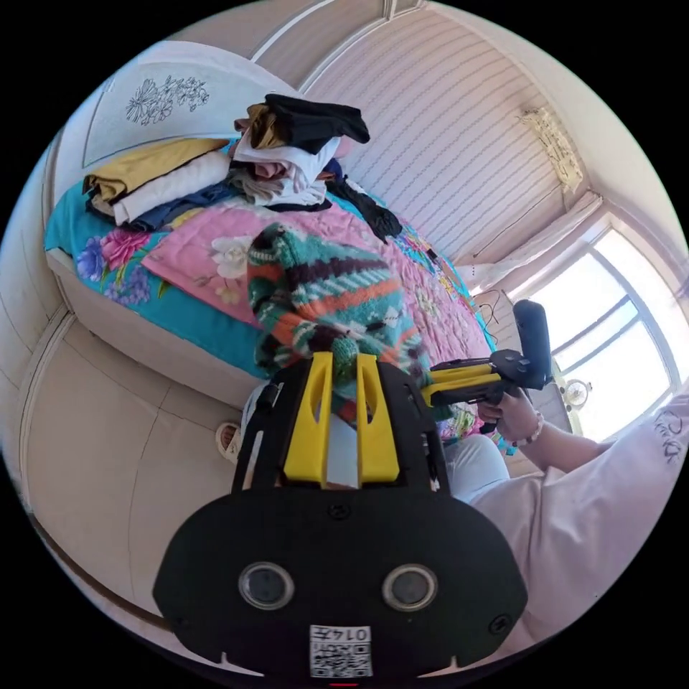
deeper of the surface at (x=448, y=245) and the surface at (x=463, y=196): The surface at (x=448, y=245)
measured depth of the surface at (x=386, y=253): 805 millimeters
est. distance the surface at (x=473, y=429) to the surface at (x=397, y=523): 797 millimeters
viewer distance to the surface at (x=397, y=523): 42 millimeters
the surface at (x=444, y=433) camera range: 591 millimeters
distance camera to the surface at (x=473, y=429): 644 millimeters
